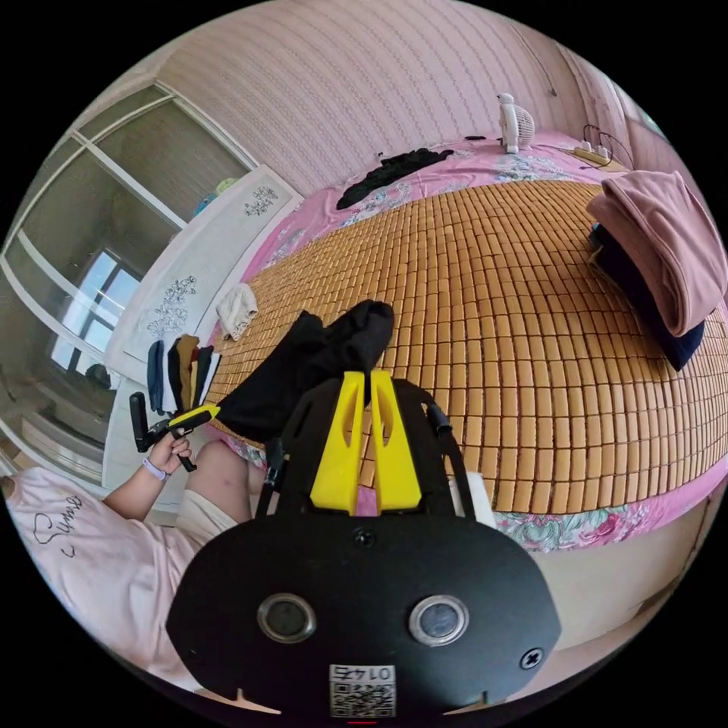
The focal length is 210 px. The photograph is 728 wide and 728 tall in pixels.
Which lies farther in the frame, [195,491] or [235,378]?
[235,378]

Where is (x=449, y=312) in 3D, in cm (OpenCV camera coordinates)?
(13.2, -9.5, 31.1)

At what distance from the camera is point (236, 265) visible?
100.7 centimetres

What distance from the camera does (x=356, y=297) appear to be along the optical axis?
0.44m

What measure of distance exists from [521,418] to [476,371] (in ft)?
0.27

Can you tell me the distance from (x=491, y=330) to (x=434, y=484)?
26.9 cm

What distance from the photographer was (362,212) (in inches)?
25.76

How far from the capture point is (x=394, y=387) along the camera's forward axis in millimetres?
102

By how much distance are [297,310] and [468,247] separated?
442 millimetres

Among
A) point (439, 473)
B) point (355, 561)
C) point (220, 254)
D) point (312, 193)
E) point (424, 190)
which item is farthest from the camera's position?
point (312, 193)

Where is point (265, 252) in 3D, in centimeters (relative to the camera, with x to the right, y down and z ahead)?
(-58.7, -71.0, 106.4)

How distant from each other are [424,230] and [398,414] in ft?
1.68

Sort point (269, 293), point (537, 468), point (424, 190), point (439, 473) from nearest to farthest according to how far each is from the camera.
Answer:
point (439, 473) → point (537, 468) → point (424, 190) → point (269, 293)

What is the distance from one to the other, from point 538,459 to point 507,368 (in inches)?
4.55

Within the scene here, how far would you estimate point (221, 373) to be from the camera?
2.173ft

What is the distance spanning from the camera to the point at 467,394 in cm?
24.9

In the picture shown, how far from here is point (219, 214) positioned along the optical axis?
878 mm

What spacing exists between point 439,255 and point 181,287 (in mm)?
1169

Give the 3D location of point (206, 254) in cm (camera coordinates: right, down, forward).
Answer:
(-86.6, -64.8, 86.5)

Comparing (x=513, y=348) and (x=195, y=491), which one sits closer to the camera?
(x=513, y=348)

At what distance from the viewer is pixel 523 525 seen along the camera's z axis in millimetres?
158

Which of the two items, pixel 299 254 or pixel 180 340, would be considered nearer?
pixel 180 340

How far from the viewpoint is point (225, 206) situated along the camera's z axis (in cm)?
89.6
